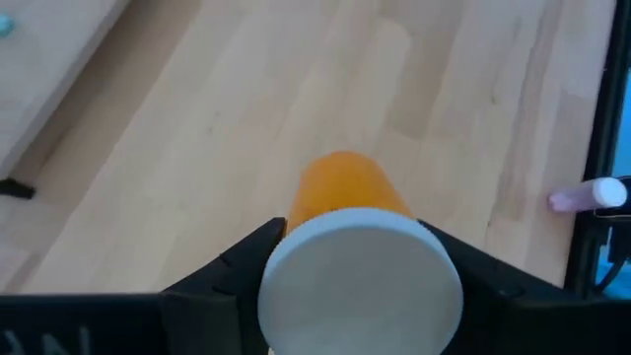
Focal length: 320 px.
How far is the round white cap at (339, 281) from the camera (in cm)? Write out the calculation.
Actual size ≈ 4.2 cm
Edge pixels: (262, 281), (459, 281)
Size in pixels = 459 - 262 = 197 px
Depth = focal length · actual size / size in pixels = 320 · 4.2 / 197 = 6.8 cm
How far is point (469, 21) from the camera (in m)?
0.389
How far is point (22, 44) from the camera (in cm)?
27.4
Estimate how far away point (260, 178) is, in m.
0.316
